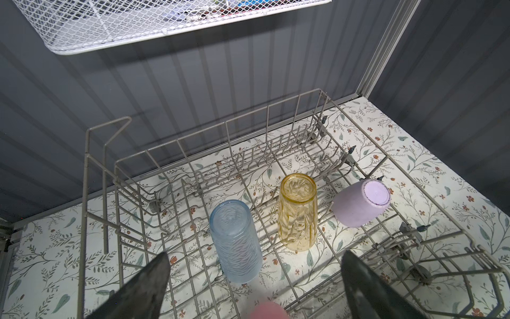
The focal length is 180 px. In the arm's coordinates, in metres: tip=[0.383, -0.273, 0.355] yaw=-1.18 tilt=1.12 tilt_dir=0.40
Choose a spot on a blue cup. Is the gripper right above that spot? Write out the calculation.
Blue cup: at (231, 222)
Spot straight below the gripper: (258, 293)
Error right in the picture ≈ -0.039 m
Error up in the picture ≈ 0.076 m
Picture right, in the arm's axes = (cos(yaw), sin(yaw)) = (cos(-1.18), sin(-1.18)) = (0.381, -0.925)
Picture up, in the arm's axes = (-sin(yaw), cos(yaw)) = (0.925, 0.381)
Move = error right · picture right + error up · picture up = -0.039 · (0.381, -0.925) + 0.076 · (0.925, 0.381) = (0.055, 0.065) m
New position = tip + move = (0.383, -0.273) + (0.055, 0.065) = (0.438, -0.208) m
Distance to move = √(0.055² + 0.065²) = 0.085 m
Lined up (within 0.02 m)? 0.085 ≥ 0.02, so no
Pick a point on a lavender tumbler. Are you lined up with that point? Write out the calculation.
Lavender tumbler: at (362, 202)
Spot straight below the gripper: (258, 293)
Error right in the picture ≈ 0.191 m
Error up in the picture ≈ 0.119 m
Picture right, in the arm's axes = (cos(yaw), sin(yaw)) = (cos(-1.18), sin(-1.18)) = (0.381, -0.925)
Picture up, in the arm's axes = (-sin(yaw), cos(yaw)) = (0.925, 0.381)
Move = error right · picture right + error up · picture up = 0.191 · (0.381, -0.925) + 0.119 · (0.925, 0.381) = (0.183, -0.131) m
New position = tip + move = (0.383, -0.273) + (0.183, -0.131) = (0.566, -0.404) m
Distance to move = √(0.183² + (-0.131)²) = 0.225 m
Lined up (within 0.02 m)? 0.225 ≥ 0.02, so no
